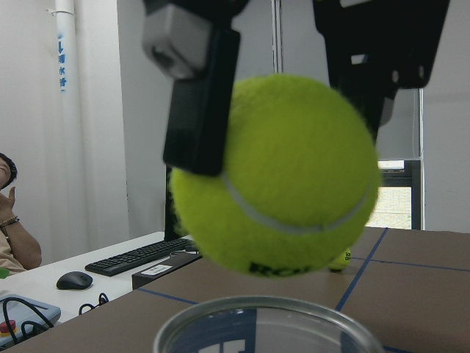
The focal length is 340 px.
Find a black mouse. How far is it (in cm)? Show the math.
Pixel: (76, 279)
Opposite edges: (58, 280), (92, 280)
Size in the image = 92 - 58 = 34 px
Physical size ~ 9.8 cm
Distance from the camera = focal length * physical size / size in the image = 340 * 9.8 / 34 = 98.0 cm
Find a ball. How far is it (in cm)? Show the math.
Pixel: (291, 198)
Opposite edges: (222, 264), (342, 97)
Size in the image = sqrt((342 - 222)**2 + (264 - 97)**2) = 206 px
Physical size ~ 6.2 cm
Distance from the camera = focal length * physical size / size in the image = 340 * 6.2 / 206 = 10.2 cm
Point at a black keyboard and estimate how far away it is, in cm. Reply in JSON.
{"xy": [118, 264], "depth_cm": 117.8}
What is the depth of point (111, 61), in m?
2.246
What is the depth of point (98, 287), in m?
1.012
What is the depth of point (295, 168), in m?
0.092
